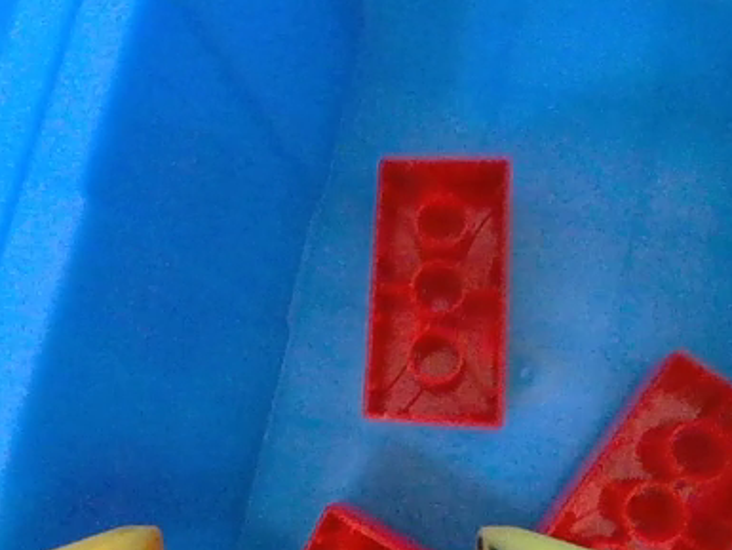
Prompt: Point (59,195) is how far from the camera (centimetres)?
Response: 10.2 cm.

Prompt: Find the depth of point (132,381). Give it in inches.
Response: 4.9 in.

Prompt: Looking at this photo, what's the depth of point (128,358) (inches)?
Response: 4.8 in.

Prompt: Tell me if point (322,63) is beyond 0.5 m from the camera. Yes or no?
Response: No.

